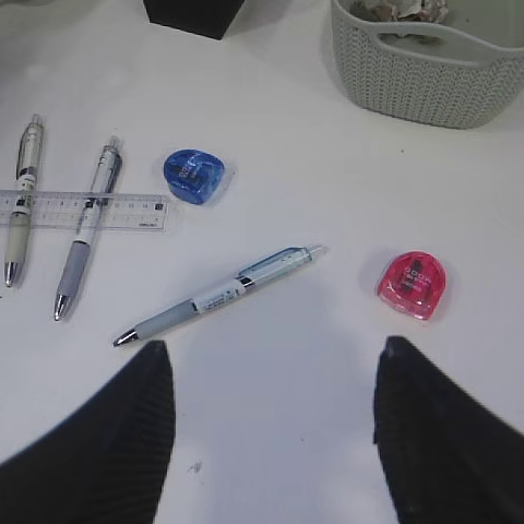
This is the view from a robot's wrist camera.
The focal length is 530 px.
- If someone looks at a mirrored copy of this photo, which side, right or left, should they search for the basket at 452,79?
= left
- Rotating the image by a full turn, which half holds the basket at 452,79, left or right?
= right
